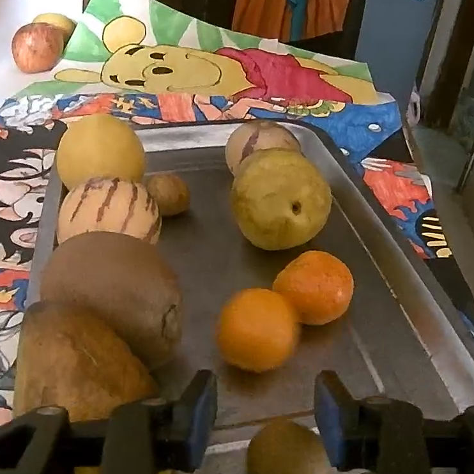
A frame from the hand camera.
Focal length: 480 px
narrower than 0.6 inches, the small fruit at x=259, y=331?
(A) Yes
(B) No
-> B
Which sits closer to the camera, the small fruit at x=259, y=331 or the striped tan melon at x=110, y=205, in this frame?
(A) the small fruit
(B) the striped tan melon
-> A
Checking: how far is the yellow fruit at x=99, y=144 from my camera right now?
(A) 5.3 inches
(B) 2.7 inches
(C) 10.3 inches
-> C
